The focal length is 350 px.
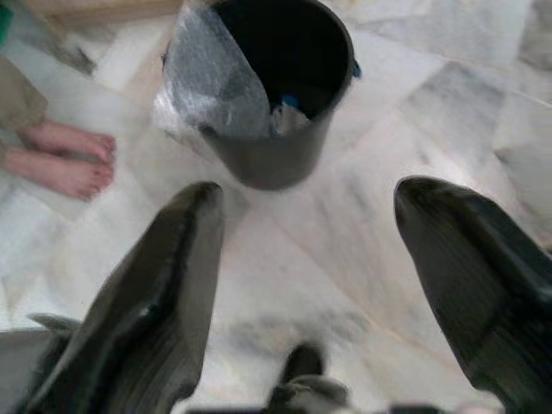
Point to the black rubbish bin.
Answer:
[276,96]

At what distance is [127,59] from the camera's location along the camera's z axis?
90.7 cm

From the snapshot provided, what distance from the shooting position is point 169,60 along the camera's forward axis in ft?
1.639

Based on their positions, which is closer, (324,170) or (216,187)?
(216,187)

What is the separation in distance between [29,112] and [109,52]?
0.996 ft

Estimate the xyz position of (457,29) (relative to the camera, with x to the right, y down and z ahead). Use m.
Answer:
(0.450, -0.420, 0.844)

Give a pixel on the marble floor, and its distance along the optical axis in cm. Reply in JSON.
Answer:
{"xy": [405, 155], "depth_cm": 75.2}

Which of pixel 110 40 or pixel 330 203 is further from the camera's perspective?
pixel 110 40

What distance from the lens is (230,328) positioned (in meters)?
0.674

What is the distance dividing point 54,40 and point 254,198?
72.0 cm

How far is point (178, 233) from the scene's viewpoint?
0.067m

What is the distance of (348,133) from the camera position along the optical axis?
77.8 centimetres

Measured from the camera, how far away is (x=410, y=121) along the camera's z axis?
0.777 m

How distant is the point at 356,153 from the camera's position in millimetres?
761

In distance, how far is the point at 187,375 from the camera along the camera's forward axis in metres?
0.072

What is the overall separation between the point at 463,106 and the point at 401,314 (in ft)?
1.579

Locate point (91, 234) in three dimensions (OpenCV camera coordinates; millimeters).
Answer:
(-397, 69, 770)

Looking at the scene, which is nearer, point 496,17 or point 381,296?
point 381,296
